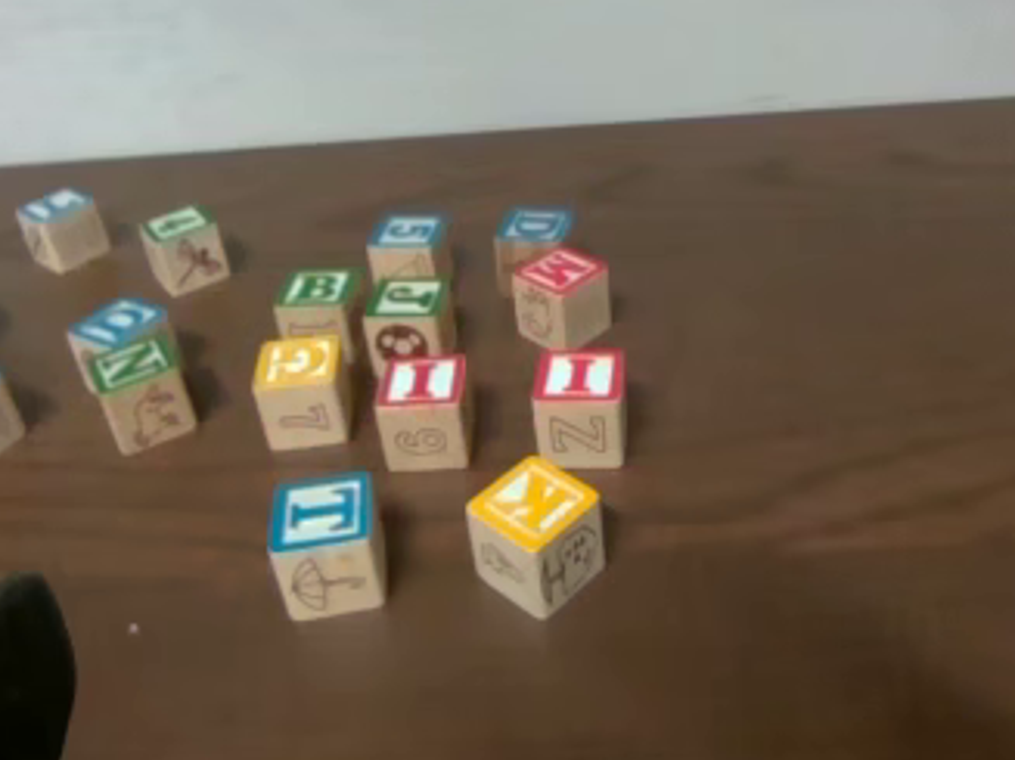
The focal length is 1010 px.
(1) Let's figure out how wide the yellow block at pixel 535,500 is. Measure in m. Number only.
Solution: 0.029
